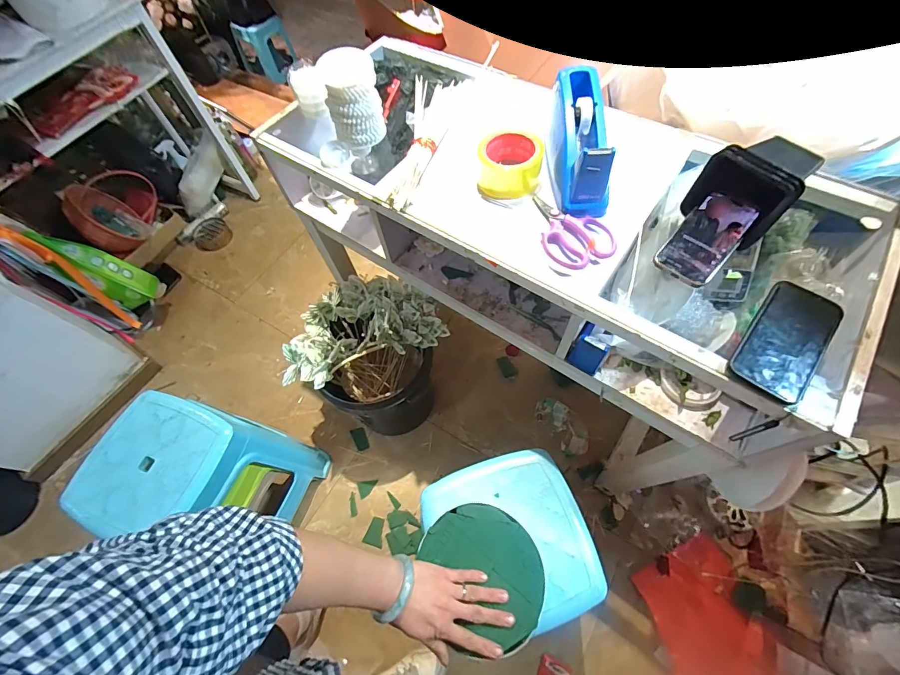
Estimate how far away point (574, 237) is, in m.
0.556
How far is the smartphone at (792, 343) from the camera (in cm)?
46.0
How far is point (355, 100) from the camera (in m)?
0.623
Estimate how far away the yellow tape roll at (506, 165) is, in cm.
61.1
